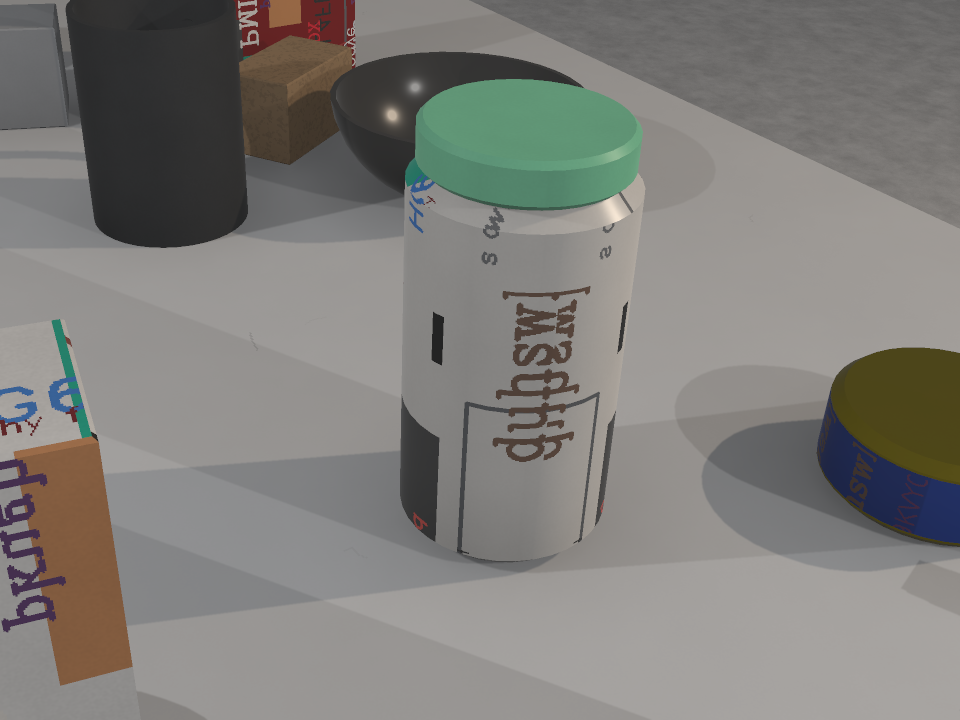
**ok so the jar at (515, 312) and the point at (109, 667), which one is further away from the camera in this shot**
The jar at (515, 312).

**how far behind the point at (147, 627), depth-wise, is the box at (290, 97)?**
27.5 centimetres.

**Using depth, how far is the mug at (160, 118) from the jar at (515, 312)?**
27.1 centimetres.

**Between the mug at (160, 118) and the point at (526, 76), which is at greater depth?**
The point at (526, 76).

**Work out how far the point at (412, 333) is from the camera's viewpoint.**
38.2 centimetres.

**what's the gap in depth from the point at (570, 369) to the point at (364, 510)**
6.5 centimetres.

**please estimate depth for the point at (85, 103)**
56.4 centimetres.

